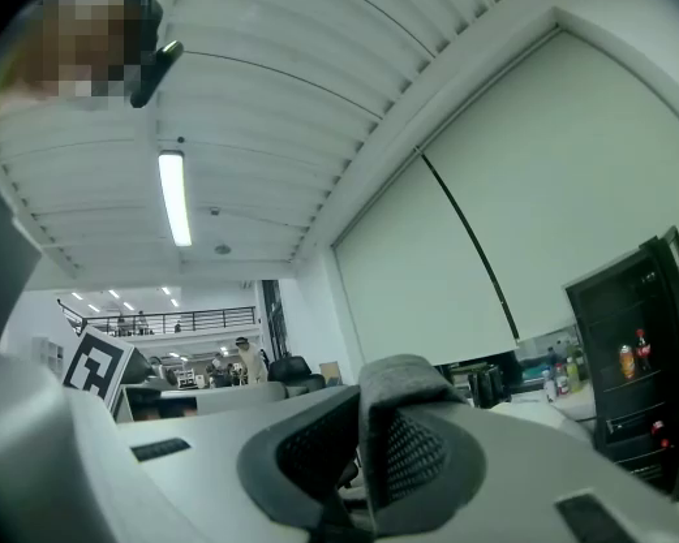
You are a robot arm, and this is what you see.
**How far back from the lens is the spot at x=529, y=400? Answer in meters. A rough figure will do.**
0.73 m

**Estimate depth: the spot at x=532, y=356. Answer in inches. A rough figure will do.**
44 in

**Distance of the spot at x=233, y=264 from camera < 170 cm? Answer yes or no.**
no

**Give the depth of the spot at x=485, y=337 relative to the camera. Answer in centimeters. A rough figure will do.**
109 cm

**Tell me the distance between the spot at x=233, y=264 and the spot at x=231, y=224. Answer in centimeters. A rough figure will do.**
100 cm

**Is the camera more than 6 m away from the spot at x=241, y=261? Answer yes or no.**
no

